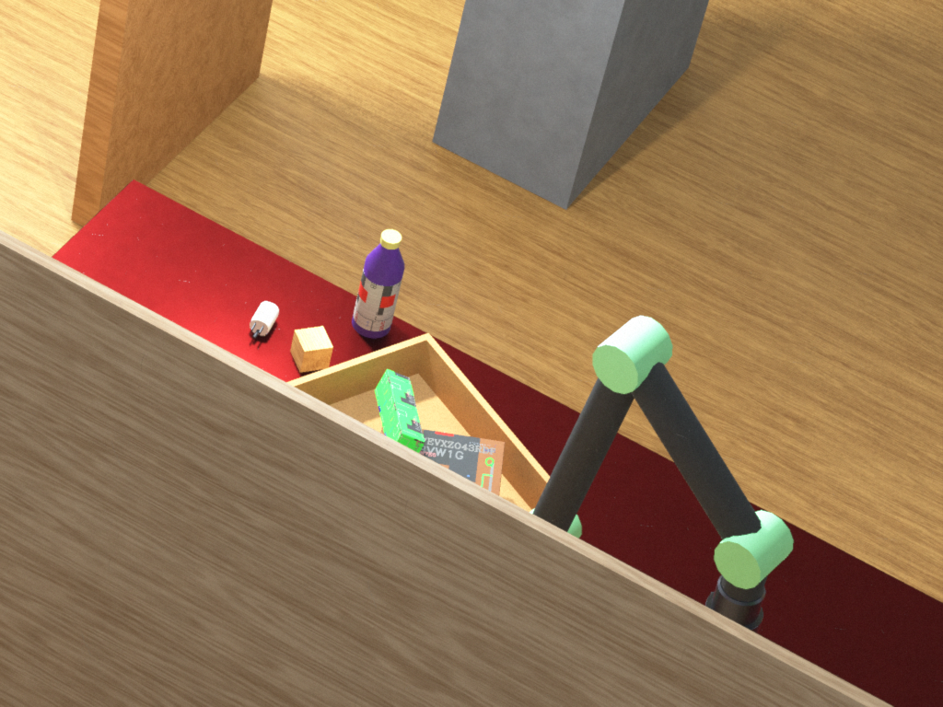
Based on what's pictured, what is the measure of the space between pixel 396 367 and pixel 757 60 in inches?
85.26

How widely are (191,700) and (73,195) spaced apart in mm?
1836

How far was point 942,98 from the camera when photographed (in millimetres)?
6702

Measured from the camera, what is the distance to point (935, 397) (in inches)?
237.82

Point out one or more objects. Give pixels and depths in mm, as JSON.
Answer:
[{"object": "plug", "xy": [263, 318], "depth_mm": 4758}, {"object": "cube", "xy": [311, 349], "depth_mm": 4711}]

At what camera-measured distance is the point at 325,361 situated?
474.0cm

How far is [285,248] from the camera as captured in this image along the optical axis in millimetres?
5997

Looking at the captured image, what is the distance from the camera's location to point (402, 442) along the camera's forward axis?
4492 millimetres

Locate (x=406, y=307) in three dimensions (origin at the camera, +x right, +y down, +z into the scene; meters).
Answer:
(-0.122, -0.085, 5.943)

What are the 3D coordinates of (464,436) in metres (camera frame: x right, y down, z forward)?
(-0.010, 0.120, 4.585)

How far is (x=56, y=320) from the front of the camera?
159.30 inches

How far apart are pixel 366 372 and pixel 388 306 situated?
0.13m

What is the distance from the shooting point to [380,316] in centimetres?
478.6

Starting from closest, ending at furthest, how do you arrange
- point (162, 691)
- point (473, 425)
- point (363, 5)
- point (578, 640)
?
point (578, 640) < point (162, 691) < point (473, 425) < point (363, 5)

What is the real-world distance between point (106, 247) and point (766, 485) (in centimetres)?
149.9

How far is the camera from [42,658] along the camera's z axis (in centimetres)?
447.9

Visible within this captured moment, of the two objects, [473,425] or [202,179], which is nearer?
[473,425]

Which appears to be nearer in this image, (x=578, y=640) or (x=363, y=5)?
(x=578, y=640)
